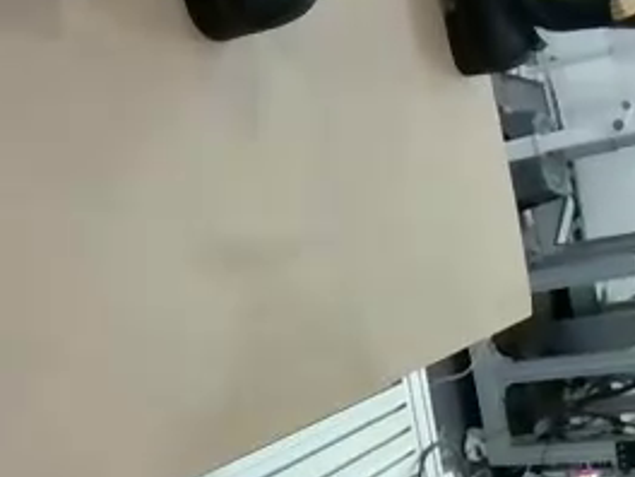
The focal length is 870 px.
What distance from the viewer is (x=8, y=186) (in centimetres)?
46.5

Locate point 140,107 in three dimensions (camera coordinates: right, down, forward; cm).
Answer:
(-11.4, -8.7, 56.2)

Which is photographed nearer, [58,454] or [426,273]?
[58,454]

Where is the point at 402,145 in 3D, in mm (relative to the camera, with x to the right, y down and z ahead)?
(85, -92, 856)

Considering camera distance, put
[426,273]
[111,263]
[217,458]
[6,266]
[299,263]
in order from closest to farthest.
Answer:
[6,266] < [111,263] < [217,458] < [299,263] < [426,273]

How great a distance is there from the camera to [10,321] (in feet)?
1.48

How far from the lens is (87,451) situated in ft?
1.56

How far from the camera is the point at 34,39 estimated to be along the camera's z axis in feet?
1.63

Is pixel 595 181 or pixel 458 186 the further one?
pixel 595 181

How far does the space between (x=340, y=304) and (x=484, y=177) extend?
37.2 centimetres

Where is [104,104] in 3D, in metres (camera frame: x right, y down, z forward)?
(-0.132, -0.086, 0.536)

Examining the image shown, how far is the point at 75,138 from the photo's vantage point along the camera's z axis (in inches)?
20.10

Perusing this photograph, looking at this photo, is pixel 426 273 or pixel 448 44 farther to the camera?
pixel 448 44

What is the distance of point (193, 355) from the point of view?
563 mm

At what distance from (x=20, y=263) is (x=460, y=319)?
0.55 m

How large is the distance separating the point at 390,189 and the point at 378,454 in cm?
33.9

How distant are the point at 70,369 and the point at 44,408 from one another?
0.03 metres

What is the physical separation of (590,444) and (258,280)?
2.48 meters

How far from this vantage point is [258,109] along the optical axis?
67.0 cm

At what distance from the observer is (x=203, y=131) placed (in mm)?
612

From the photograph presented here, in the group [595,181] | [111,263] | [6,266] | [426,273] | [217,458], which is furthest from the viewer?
[595,181]

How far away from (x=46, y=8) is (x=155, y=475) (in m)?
0.30

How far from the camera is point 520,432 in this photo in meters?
3.01
